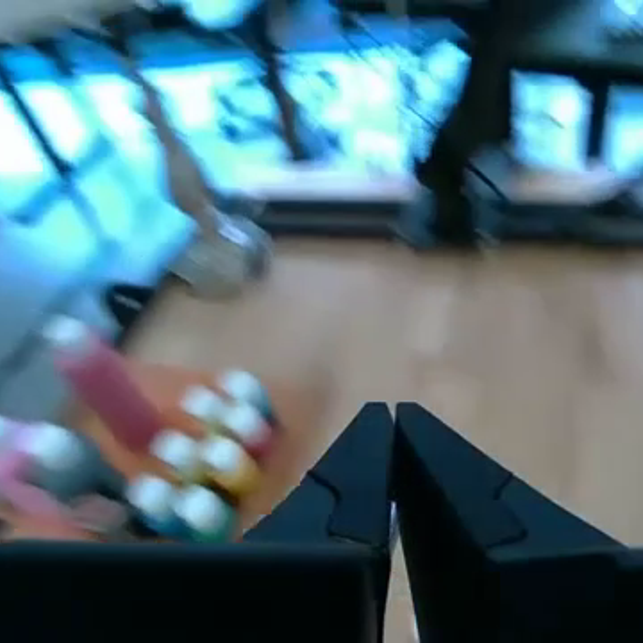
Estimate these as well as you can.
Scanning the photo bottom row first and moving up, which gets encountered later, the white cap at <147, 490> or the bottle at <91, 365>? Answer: the bottle
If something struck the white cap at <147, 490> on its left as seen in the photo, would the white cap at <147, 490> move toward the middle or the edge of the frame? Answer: the middle
